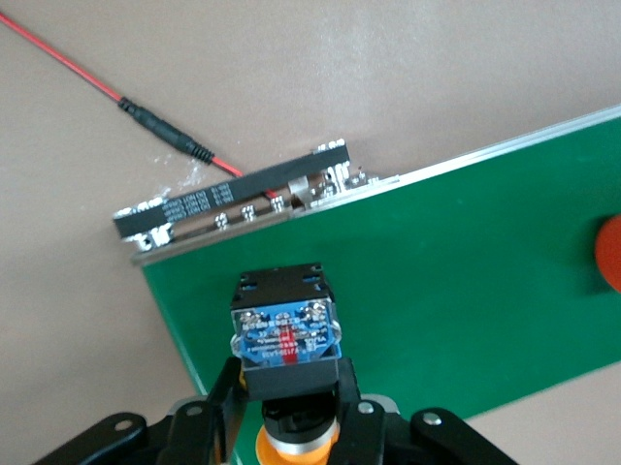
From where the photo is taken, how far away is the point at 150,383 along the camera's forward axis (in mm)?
262

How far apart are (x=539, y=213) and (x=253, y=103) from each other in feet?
0.574

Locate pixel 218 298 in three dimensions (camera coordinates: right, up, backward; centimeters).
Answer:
(-4.7, -3.1, -18.6)

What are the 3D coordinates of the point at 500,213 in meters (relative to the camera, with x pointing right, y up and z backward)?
(0.097, 0.012, -0.194)

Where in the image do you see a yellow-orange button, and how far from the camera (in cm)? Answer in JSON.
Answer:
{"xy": [283, 334], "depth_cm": 12.4}

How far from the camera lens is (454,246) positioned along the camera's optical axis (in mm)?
195

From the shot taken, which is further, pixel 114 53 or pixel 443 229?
pixel 114 53

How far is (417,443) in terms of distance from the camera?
10.5 cm

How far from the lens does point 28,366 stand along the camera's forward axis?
0.246 m

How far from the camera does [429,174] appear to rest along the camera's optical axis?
0.185m

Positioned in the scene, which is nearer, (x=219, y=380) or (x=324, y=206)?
(x=219, y=380)

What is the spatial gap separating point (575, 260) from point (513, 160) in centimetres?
7.0

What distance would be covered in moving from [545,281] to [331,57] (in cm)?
18.2

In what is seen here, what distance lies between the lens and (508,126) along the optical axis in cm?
26.2

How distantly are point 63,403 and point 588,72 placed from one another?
1.417ft

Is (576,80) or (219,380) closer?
(219,380)

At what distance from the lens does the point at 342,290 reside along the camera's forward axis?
192mm

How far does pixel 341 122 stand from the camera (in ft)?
0.798
